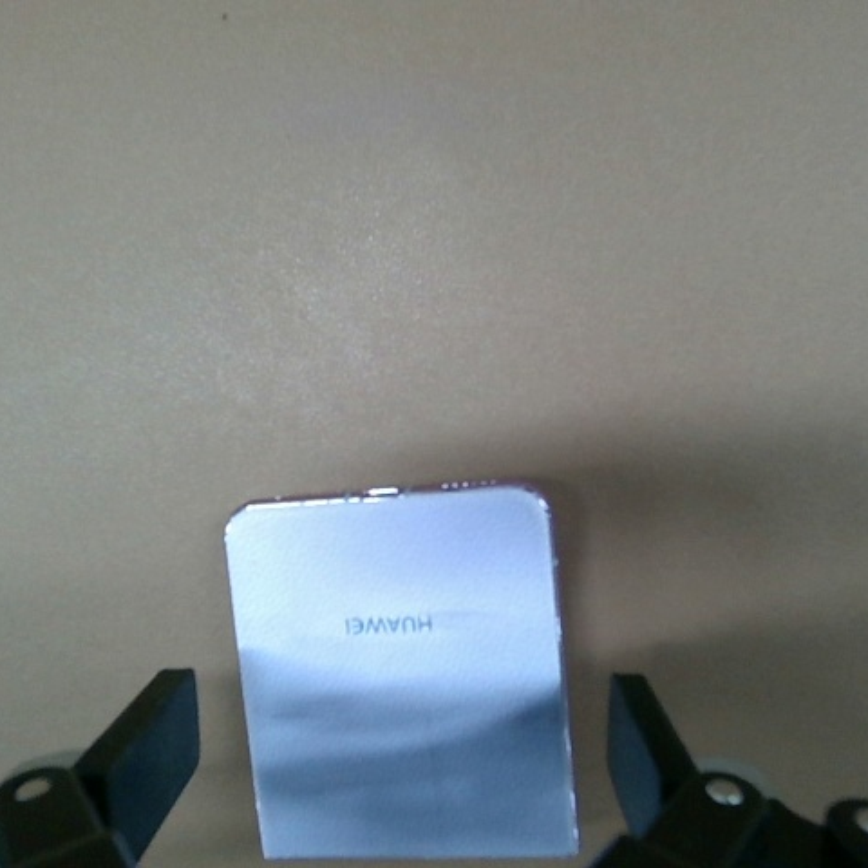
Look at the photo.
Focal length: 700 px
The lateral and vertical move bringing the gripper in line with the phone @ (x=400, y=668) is 0.2 centimeters left and 1.0 centimeters up.
